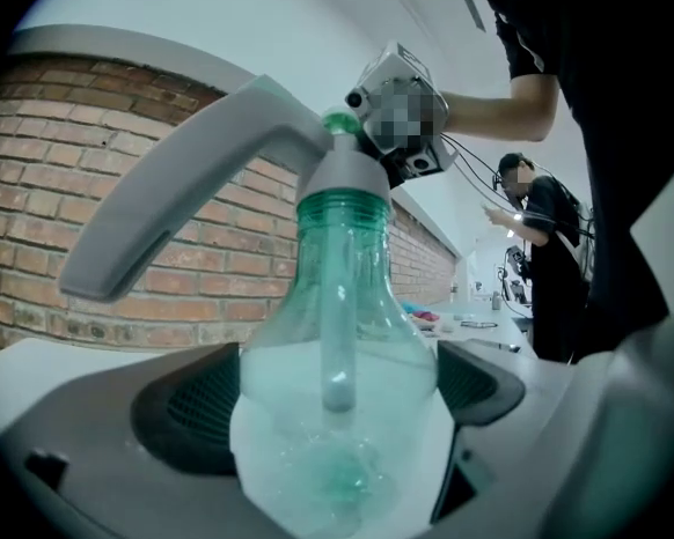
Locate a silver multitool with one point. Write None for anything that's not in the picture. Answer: None
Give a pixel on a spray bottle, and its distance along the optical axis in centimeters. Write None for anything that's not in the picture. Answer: column 337, row 311, 8.8 centimeters
